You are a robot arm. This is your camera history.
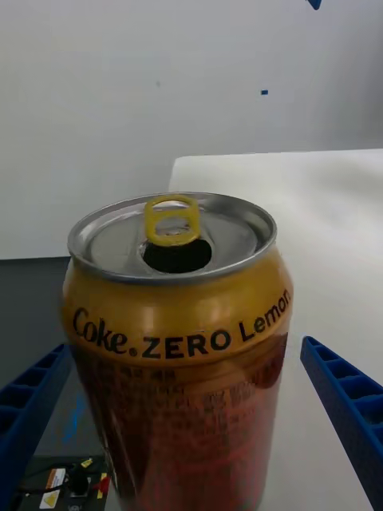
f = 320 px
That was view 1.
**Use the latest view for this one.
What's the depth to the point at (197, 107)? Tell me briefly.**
I'd say 1.47 metres.

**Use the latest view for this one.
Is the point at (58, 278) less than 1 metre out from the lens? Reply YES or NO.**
NO

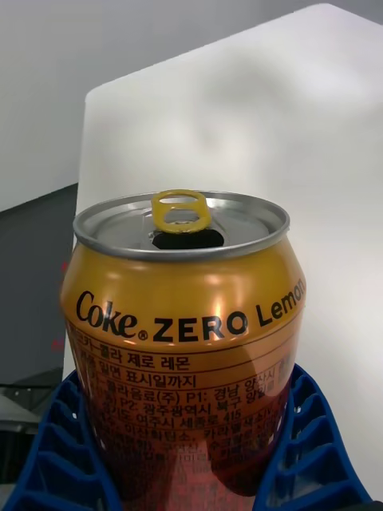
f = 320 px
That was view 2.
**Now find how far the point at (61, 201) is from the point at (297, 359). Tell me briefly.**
2.08 metres or so.

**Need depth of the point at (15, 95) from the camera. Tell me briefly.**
Around 1.48 metres.

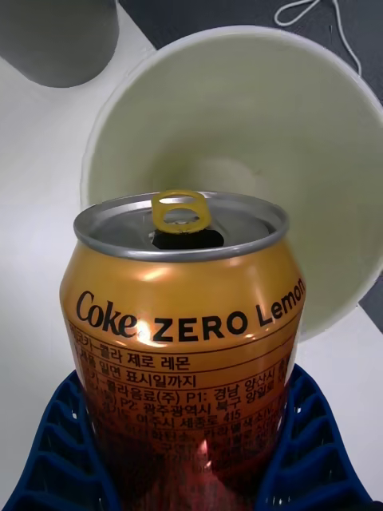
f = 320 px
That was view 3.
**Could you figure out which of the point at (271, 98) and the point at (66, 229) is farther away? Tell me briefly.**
Farther: the point at (66, 229)

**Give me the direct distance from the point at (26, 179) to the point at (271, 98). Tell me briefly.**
0.36 metres or so.

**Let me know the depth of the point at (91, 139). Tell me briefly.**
Around 0.20 metres.

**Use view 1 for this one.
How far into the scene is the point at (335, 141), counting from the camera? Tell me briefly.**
About 1.59 metres.

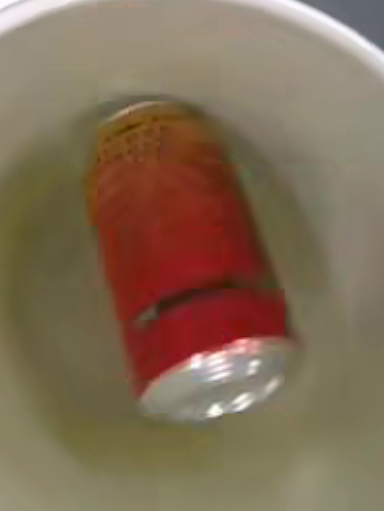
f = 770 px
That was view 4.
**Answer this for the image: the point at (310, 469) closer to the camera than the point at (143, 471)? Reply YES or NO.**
YES

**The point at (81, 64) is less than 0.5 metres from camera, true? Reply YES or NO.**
YES

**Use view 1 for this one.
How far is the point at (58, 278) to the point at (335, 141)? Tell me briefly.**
Looks like 1.71 metres.

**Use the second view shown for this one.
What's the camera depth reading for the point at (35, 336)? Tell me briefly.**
That's 1.45 metres.

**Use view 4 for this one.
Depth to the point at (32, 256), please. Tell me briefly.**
Depth: 0.40 metres.

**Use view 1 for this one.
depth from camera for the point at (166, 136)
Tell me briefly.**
1.54 metres from the camera.

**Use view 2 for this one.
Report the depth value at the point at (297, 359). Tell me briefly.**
Around 0.26 metres.

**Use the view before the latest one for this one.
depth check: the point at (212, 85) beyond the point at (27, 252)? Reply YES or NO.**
NO

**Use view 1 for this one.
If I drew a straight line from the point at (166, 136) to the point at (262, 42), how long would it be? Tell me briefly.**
Straight line: 0.58 metres.

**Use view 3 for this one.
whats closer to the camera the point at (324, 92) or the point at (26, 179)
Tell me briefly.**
The point at (324, 92) is nearer the lens.

